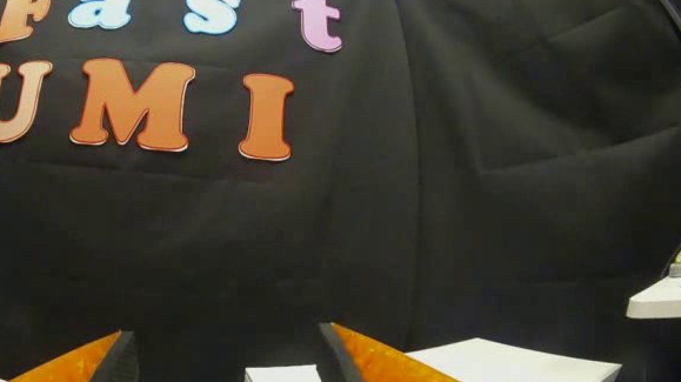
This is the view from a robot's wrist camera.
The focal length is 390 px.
Input: Need to know the nearer one: the surface at (126,275) or the surface at (276,59). Answer in JSON.
Output: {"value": "surface at (126,275)"}
Input: How far from the camera would you say the surface at (205,215) is, in metres? Round it. Answer in JSON.
Output: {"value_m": 1.13}
Input: Length of the straight line joining the surface at (205,215) and the surface at (126,275), in metres? Round it. Answer in JSON.
Output: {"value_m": 0.34}
Input: Which sits further from the lens, the surface at (369,334) or the surface at (59,305)? Answer in JSON.
Output: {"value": "surface at (369,334)"}
